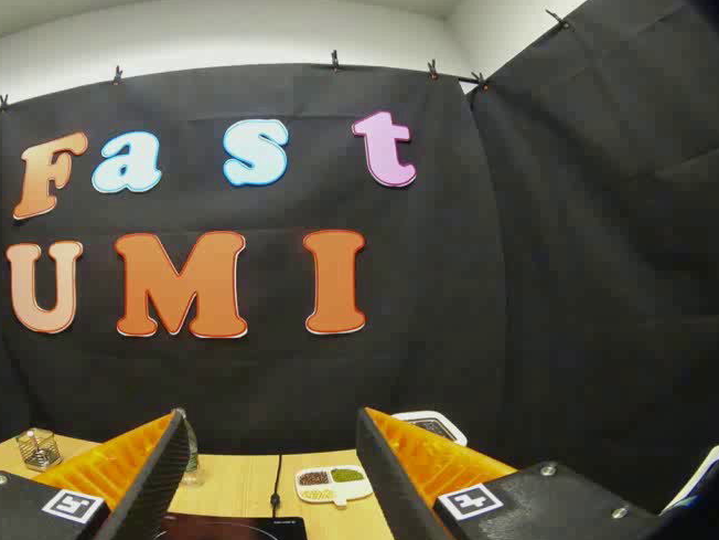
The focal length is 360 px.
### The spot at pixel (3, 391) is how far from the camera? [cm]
57.3 cm

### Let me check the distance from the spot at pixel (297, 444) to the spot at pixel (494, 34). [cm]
261.8 cm

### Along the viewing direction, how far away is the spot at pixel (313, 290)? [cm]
86.8 cm

